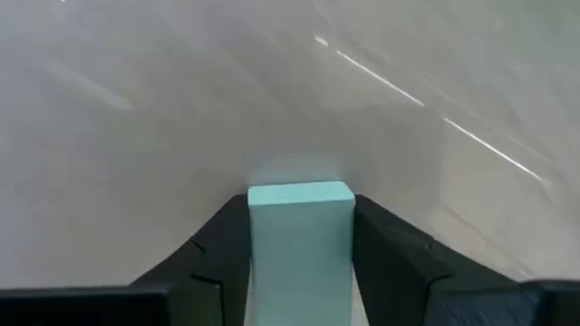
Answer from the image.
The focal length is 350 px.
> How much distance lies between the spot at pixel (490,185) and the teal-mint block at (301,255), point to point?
About 7.2cm.
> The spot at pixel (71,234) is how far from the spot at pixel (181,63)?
Approximately 6.6cm.
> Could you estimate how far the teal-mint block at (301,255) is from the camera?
Somewhere near 10.2cm.
